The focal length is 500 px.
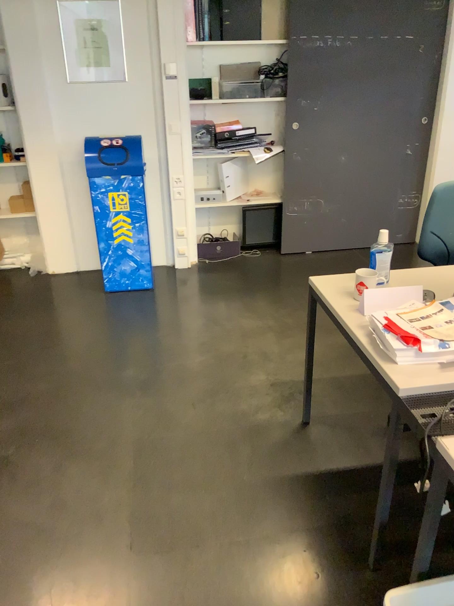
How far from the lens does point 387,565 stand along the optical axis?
5.50 ft

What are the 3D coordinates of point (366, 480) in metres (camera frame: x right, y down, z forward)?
(0.57, 0.74, 2.03)

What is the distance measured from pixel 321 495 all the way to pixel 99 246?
2426 millimetres

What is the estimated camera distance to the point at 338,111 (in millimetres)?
3963

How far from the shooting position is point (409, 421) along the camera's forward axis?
136cm

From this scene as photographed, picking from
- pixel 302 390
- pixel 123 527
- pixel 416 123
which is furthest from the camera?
pixel 416 123

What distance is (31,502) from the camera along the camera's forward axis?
196cm

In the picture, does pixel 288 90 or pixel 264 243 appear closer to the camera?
pixel 288 90

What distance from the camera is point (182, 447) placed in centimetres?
223

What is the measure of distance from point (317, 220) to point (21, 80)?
8.21 feet

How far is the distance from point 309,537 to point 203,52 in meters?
3.48

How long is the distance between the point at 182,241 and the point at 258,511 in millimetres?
2691

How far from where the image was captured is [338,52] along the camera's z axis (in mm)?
3770

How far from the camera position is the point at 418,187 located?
4344 millimetres

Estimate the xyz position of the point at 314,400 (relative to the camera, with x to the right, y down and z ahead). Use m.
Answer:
(0.44, 0.51, 2.50)

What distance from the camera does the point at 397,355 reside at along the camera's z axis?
1471 millimetres

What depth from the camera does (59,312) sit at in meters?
3.48

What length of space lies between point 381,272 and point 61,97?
9.03 ft

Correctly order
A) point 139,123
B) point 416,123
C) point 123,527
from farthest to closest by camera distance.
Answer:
point 416,123
point 139,123
point 123,527

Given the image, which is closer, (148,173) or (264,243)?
(148,173)

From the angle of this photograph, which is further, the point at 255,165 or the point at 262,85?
the point at 255,165

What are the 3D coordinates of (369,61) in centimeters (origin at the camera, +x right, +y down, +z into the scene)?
(109, -179, 384)

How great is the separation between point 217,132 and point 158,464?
9.17ft
